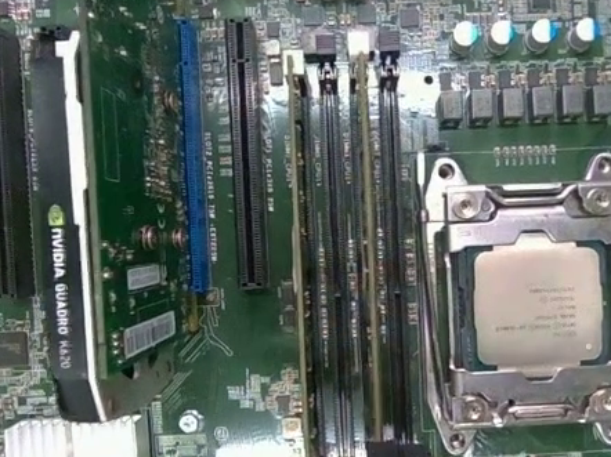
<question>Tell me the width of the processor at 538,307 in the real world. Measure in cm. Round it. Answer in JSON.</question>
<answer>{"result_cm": 4}</answer>
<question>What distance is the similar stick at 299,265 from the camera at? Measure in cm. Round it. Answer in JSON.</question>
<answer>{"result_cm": 17}</answer>
